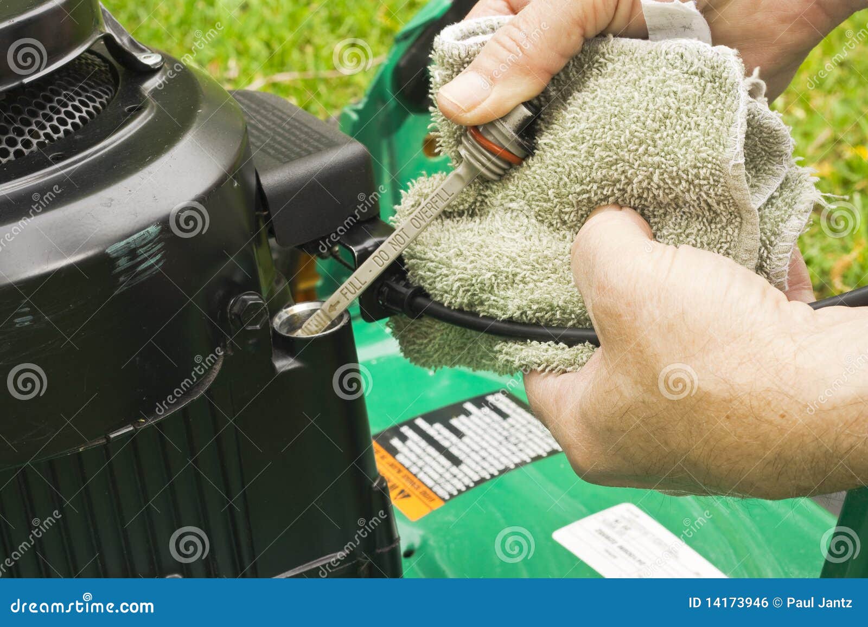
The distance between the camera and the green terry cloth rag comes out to 19.4 inches.
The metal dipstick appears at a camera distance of 20.2 inches.
